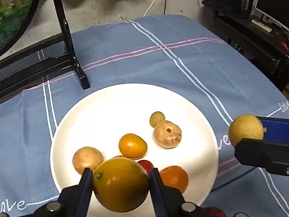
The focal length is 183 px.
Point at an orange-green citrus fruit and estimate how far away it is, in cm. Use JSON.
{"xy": [120, 185], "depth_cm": 10.3}
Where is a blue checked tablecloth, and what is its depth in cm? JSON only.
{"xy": [150, 50], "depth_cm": 42.8}
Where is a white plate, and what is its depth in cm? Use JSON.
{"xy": [120, 103], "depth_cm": 33.2}
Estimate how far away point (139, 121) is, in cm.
31.5
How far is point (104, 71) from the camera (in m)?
0.41
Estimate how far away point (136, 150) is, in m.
0.26
